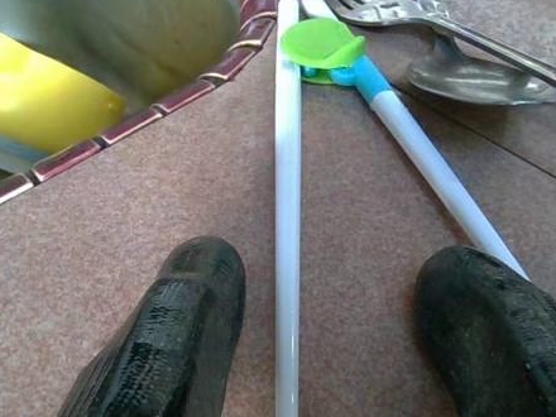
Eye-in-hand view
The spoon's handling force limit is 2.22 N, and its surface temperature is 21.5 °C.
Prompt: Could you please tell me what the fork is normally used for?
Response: Picking up and eating food

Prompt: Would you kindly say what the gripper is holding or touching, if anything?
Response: The gripper does not appear to be holding anything, as its two dark fingers are apart with white sticks lying between them.

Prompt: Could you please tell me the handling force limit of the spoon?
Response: The spoon's handling force limit is 2.22 N.

Prompt: Which one is more in the foreground, the spot at pixel (239,416) or the green clip at (321,44)?
Response: spot at pixel (239,416)

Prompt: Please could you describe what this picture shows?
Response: Two dark gripper fingers reach over a brownish surface with two white sticks joined by a green and blue piece, a fork and a spoon at the upper right, and a dark-red-rimmed container with something yellow inside at the upper left.

